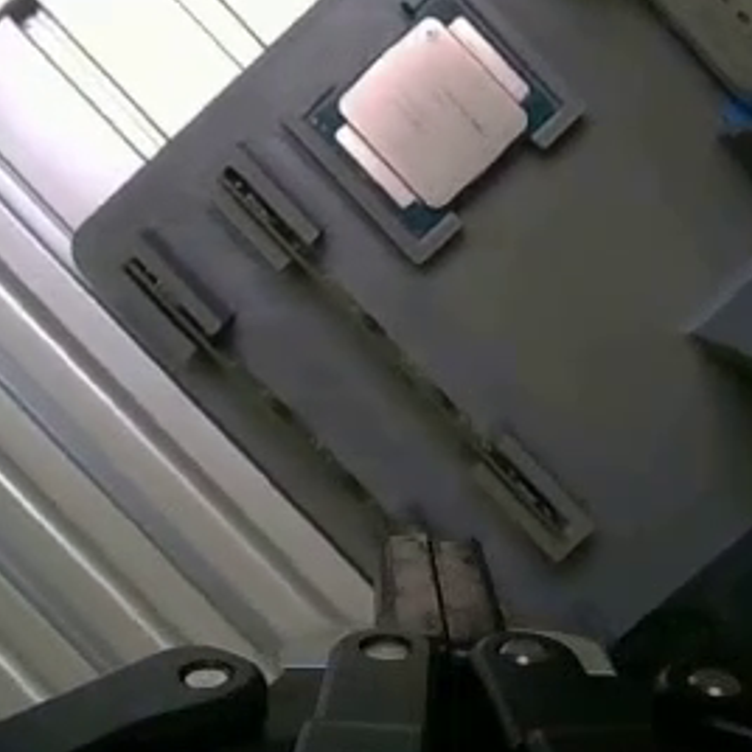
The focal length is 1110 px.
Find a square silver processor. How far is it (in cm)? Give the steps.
Pixel: (433, 110)
Opposite edges: (370, 176), (495, 51)
Size in the image = √((495 - 370)² + (176 - 51)²) = 177 px
Actual size ≈ 4.9 cm
Depth = focal length × actual size / size in the image = 1110 × 4.9 / 177 = 30.7 cm
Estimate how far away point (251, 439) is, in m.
0.327
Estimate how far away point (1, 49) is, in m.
0.328
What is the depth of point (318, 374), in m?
0.322
